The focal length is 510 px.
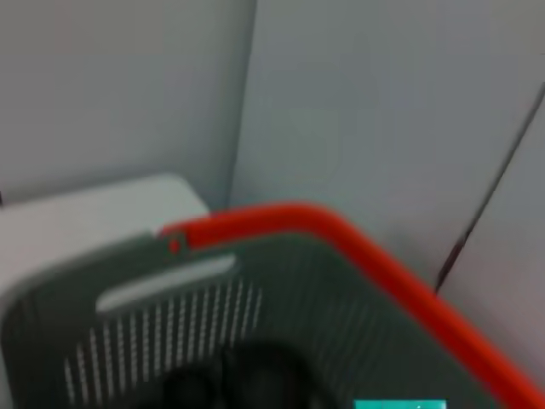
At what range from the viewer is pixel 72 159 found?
634mm

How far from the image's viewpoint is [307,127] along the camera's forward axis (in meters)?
0.57

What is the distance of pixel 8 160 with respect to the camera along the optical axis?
591mm

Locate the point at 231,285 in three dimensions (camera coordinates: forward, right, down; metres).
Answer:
(0.432, -0.039, 0.066)

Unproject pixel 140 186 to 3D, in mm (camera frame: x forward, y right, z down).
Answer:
(710, -189, -27)

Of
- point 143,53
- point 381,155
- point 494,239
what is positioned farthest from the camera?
point 143,53

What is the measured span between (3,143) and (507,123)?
0.51 m

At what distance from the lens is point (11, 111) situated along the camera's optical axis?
1.817 ft

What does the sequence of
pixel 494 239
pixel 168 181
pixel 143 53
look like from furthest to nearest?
pixel 168 181 > pixel 143 53 > pixel 494 239

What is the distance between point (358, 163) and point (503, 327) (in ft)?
0.65

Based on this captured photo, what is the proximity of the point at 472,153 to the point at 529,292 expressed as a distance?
0.371ft

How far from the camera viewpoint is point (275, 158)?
646 mm

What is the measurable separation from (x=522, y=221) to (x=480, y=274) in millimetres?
63

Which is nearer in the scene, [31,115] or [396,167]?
[396,167]

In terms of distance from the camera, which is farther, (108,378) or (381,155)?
(381,155)

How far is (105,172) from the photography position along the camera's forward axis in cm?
67.2

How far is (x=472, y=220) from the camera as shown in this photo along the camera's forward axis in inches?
16.18

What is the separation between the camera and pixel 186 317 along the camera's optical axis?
0.43 metres

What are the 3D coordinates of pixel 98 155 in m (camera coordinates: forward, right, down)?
(0.648, -0.224, -0.063)

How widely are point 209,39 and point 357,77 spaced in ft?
0.72

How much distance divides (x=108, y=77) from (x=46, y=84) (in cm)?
6.6

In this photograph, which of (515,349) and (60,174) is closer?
(515,349)

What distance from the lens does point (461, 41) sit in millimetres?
391
